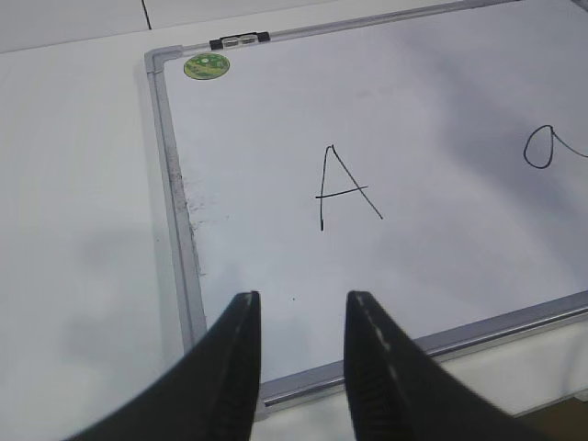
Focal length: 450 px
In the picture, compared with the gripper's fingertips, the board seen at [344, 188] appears higher.
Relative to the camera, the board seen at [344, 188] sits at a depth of 41.8 cm.
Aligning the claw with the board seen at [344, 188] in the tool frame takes 4.3 cm to the right and 6.3 cm down.
